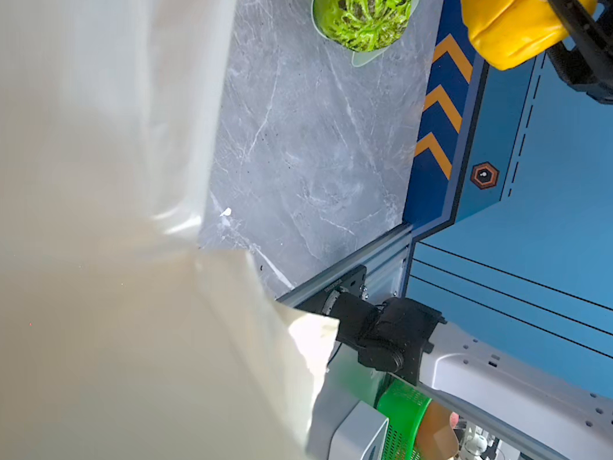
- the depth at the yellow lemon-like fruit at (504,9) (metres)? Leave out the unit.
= 0.251
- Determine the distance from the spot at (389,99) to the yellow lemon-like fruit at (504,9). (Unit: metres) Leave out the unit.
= 0.296
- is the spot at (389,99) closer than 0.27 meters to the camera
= No
